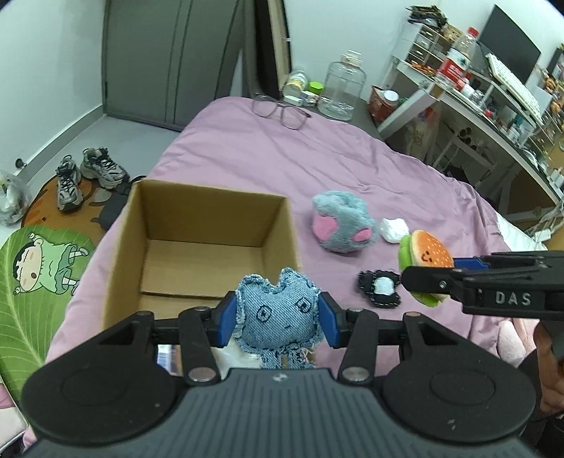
the bed at 247,155 minus the denim plush at 277,312 depth ... 12.0 inches.
point 404,76 camera depth ... 29.9 inches.
depth at the grey fuzzy plush at 344,222 ... 12.9 inches.
the open cardboard box at 204,226 range from camera ... 11.1 inches.
the open cardboard box at 204,226 to the burger plush at 425,261 straight line ... 8.7 inches.
farther of the burger plush at 425,261 and point 277,341 ... The burger plush at 425,261.
sensor-to-point 154,135 distance ... 46.2 inches.
